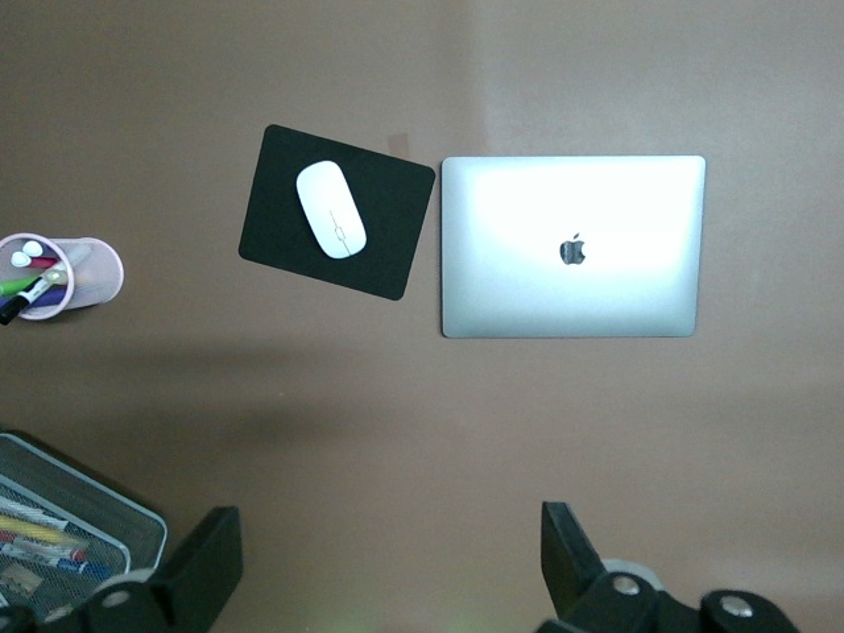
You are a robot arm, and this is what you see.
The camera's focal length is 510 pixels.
Which would be less likely to stick out past the edges of a small coaster if placed on it, the white mouse or the laptop?
=> the white mouse
From a fixed spot the same distance from both, which of the white mouse or the laptop would need less zoom to fill the frame?
=> the laptop
If the image were rotated 90 degrees counterclockwise, would the white mouse be above or below the laptop?
=> below
Name the side of the white mouse where the laptop is, left or right.
=> right
